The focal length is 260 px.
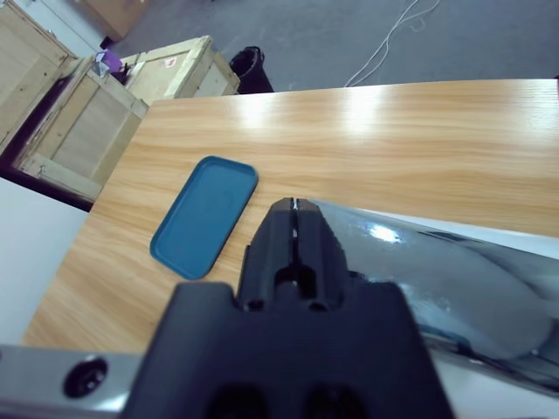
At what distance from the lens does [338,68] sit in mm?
1584

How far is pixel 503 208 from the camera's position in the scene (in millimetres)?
313

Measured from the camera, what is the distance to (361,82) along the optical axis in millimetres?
1470

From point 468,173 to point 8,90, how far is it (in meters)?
1.462

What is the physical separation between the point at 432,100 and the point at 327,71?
55.97 inches

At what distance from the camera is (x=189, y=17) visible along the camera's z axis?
2825 millimetres

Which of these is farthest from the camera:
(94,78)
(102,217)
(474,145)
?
(94,78)

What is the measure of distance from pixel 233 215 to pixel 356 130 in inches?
10.43

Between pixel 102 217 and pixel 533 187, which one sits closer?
pixel 533 187

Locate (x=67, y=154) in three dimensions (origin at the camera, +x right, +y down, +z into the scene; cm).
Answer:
(-88.2, -27.4, 103.0)

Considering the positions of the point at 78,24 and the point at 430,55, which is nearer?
the point at 430,55

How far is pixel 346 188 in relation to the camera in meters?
0.412

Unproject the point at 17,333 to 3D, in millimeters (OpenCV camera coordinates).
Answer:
(-692, 288, 638)

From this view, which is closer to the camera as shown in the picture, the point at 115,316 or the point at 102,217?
the point at 115,316

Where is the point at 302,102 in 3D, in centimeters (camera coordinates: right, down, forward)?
(3.2, -24.2, 52.3)

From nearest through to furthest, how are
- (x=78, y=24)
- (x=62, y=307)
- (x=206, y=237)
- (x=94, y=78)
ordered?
(x=206, y=237), (x=62, y=307), (x=94, y=78), (x=78, y=24)

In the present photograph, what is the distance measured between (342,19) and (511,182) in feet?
6.417

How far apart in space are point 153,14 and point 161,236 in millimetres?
4261

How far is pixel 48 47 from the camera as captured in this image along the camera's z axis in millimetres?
1023

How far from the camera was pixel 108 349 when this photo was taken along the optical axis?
1.573 feet

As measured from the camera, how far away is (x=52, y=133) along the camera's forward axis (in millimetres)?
983

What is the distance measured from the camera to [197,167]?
0.562 meters

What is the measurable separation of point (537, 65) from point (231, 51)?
205.1 cm
